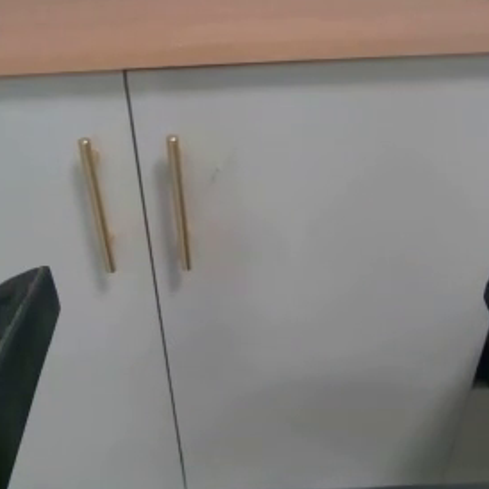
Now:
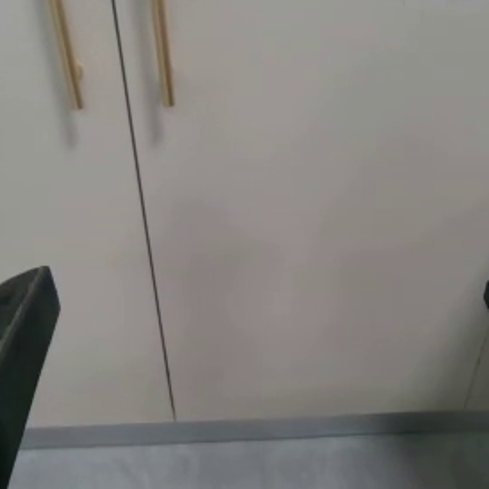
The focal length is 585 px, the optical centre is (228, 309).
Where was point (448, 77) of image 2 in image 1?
[421, 238]
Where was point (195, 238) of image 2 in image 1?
[206, 355]
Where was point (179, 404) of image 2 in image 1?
[190, 478]
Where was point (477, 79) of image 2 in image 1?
[445, 239]
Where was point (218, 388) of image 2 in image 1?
[224, 467]
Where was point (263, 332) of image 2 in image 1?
[264, 424]
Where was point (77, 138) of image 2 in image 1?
[108, 283]
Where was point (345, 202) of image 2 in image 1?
[335, 328]
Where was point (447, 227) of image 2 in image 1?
[422, 345]
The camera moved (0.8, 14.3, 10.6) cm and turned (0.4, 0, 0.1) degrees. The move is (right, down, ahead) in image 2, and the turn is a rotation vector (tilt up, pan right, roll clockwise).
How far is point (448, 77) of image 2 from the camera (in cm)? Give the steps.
In image 1: (421, 238)
Lens distortion: small
Corrected for the turn = (421, 238) rotated by (-0.4, 0, -0.1) degrees = (421, 242)
Parallax in y = 242 - 77 = 165 px
Pixels from centre = 242 - 309 = -67 px
Depth = (focal length * move down - pixels from centre * move ahead) / parallax = (585 * 14.3 - (-67) * 10.6) / 165 = (8365.5 - (-710.2)) / 165 = 9075.7 / 165 = 55.0 cm
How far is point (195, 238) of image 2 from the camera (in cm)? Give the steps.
In image 1: (206, 355)
Lens distortion: small
Corrected for the turn = (206, 355) rotated by (-0.4, 0, -0.1) degrees = (206, 359)
Parallax in y = 359 - 238 = 121 px
Pixels from centre = 359 - 309 = 50 px
Depth = (focal length * move down - pixels from centre * move ahead) / parallax = (585 * 14.3 - 50 * 10.6) / 121 = (8365.5 - 530) / 121 = 7835.5 / 121 = 64.8 cm
